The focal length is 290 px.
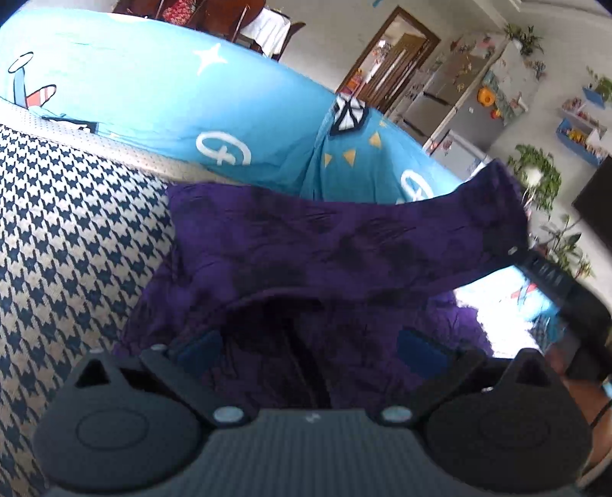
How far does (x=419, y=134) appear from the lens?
7.020 ft

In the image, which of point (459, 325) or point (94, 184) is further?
point (459, 325)

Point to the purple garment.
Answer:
(306, 237)

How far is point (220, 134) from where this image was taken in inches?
12.80

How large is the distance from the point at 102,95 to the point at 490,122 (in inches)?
103.64

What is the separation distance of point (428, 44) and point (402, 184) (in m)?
4.388

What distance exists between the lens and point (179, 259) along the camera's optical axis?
0.786ft

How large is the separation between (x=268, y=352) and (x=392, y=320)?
157 millimetres

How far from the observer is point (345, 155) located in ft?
1.215

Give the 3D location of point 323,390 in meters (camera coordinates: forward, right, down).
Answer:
(0.220, 0.009, 0.104)

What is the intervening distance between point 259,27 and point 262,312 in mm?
1757

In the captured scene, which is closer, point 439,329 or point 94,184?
point 94,184

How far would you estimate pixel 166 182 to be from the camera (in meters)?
0.303

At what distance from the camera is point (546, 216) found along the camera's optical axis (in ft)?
4.678

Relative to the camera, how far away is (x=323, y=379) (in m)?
0.225

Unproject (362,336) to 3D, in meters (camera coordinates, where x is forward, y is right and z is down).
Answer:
(0.278, 0.050, 0.072)

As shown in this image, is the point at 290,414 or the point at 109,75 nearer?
the point at 290,414

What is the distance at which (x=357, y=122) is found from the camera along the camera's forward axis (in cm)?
35.7
